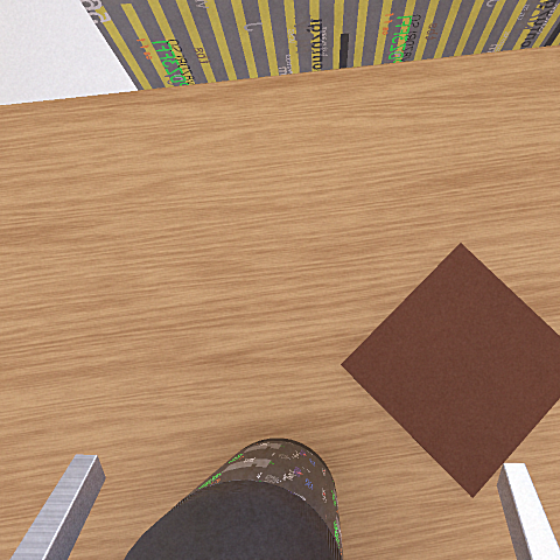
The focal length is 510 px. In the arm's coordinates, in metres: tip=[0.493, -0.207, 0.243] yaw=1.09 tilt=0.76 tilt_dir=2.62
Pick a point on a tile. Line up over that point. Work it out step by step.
Tile: at (466, 368)
Going straight down, the gripper lands at: (314, 417)
Offset right in the image ≈ 0.089 m
Offset up in the image ≈ 0.031 m
Image right, in the arm's axes = (cos(yaw), sin(yaw)) = (cos(1.09), sin(1.09)) = (0.462, 0.887)
Image up, in the arm's axes = (-sin(yaw), cos(yaw)) = (-0.887, 0.462)
Move = offset right × image right + offset up × image up = 0.089 × (0.462, 0.887) + 0.031 × (-0.887, 0.462) = (0.014, 0.093) m
Target = tip + move = (0.493, -0.207) + (0.014, 0.093) = (0.507, -0.114) m
Distance to move = √(0.014² + 0.093²) = 0.094 m
Lined up before moving (within 0.02 m)? 0.094 ≥ 0.02, so no
